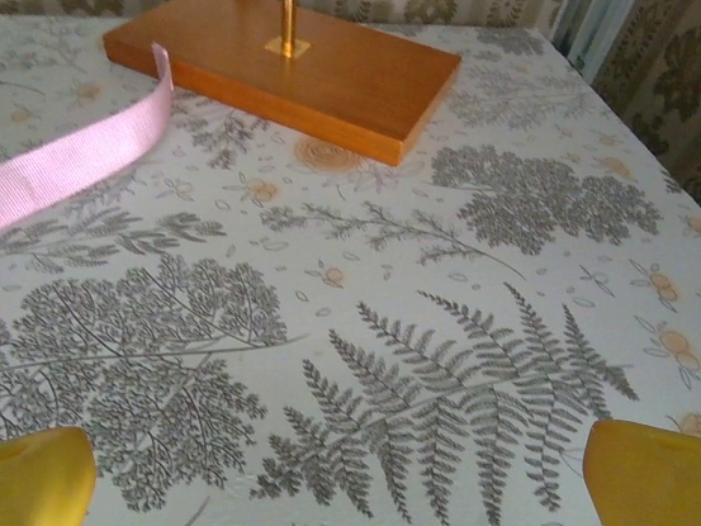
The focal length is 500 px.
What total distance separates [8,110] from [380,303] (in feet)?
0.805

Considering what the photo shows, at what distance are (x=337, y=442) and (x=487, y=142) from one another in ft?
0.705

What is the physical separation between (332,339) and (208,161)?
0.424 ft

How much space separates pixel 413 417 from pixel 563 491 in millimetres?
57

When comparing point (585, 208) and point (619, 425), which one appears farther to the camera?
point (585, 208)

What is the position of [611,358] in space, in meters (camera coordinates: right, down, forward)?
(0.113, 0.041, 0.217)

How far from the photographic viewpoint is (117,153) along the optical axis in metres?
0.248

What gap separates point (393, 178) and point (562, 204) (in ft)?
0.316

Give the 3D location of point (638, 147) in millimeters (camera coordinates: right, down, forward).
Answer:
(190, -76, 331)

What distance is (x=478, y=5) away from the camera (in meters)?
0.444

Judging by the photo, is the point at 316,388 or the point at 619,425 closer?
the point at 619,425

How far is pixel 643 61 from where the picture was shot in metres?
0.416

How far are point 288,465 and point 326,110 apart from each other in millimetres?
197

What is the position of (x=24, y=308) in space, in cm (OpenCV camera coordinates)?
(-13.4, 1.9, 19.7)

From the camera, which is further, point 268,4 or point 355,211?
point 268,4

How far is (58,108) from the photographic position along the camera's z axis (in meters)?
0.285

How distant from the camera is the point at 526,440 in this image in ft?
0.616

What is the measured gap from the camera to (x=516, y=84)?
0.368 metres

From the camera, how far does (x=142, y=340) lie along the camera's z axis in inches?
7.66

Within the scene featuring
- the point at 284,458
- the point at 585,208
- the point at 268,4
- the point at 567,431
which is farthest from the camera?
the point at 268,4

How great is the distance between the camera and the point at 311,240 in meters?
0.241

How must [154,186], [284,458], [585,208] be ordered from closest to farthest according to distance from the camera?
[284,458], [154,186], [585,208]

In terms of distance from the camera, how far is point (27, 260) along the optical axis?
0.698 feet
